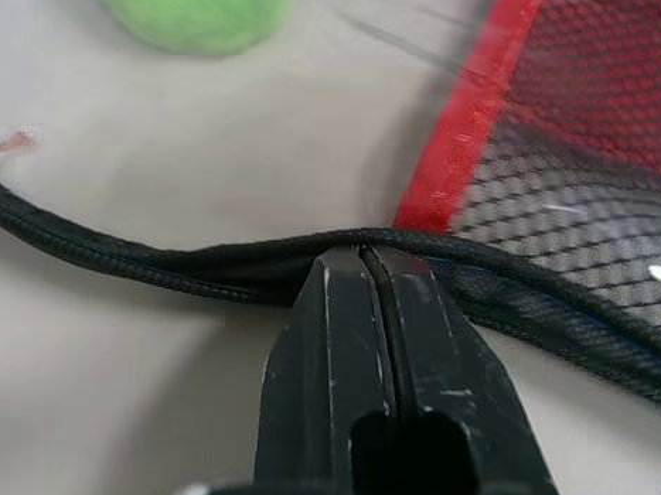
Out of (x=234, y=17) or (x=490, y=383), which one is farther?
(x=234, y=17)

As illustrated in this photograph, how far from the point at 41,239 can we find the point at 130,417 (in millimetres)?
36

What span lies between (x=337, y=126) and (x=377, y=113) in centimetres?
1.1

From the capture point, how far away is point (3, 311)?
0.09 meters

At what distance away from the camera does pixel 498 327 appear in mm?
100

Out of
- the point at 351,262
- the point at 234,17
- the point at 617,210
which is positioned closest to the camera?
the point at 351,262

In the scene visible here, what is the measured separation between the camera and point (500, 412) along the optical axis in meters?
0.06

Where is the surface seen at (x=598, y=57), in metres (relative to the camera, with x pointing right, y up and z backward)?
(0.062, 0.044, -0.128)

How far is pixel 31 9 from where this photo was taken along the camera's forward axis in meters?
0.13

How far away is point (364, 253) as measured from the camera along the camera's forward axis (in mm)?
90

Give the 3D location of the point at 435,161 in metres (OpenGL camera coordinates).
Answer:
(0.020, 0.016, -0.107)

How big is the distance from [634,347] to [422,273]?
4.2 cm

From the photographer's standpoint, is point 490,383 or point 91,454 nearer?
point 490,383

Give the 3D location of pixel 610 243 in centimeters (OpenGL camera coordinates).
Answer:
(5.0, 0.1, -10.1)

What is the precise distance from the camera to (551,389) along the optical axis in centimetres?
9.8

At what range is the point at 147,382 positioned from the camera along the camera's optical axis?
92 millimetres

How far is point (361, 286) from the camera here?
2.96 inches

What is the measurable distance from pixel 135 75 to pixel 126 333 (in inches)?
2.49

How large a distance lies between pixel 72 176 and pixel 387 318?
0.07 meters

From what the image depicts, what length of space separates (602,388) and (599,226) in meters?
0.03

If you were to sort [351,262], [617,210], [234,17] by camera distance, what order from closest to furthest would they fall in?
[351,262], [617,210], [234,17]

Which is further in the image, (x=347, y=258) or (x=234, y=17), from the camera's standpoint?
(x=234, y=17)

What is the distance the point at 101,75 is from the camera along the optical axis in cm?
12.5
